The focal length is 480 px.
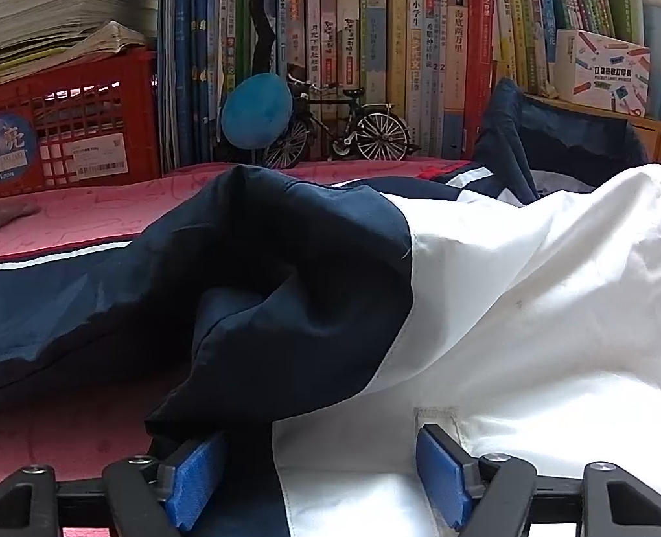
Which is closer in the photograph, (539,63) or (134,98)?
(134,98)

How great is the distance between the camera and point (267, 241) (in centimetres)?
13.6

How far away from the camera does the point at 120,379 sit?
0.589 ft

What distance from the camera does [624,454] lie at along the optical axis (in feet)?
0.458

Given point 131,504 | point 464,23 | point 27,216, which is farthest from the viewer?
point 464,23

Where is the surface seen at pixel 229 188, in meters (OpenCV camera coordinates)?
(-0.029, -0.023, 0.136)

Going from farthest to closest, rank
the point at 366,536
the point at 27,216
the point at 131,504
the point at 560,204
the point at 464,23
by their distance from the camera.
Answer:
the point at 464,23 → the point at 27,216 → the point at 560,204 → the point at 366,536 → the point at 131,504

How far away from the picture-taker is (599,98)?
1.626ft

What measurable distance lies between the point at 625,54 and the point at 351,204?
547mm

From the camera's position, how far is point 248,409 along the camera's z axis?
128 millimetres

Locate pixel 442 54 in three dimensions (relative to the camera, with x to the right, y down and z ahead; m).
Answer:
(0.124, -0.241, 0.496)

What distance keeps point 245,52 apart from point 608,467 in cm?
46.0

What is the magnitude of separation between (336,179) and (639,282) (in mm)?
297

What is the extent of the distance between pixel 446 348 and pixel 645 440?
0.090 metres

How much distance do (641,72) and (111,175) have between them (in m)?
0.622

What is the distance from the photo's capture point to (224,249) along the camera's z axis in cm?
14.0

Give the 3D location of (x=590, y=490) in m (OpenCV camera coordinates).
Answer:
(0.052, 0.042, 0.078)

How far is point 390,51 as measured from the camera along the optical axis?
0.500 m

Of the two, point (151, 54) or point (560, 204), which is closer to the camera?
point (560, 204)

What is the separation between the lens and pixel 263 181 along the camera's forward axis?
13.3 centimetres

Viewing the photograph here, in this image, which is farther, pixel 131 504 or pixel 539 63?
pixel 539 63

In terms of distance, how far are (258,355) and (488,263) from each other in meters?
0.081

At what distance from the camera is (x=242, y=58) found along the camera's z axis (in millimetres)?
442
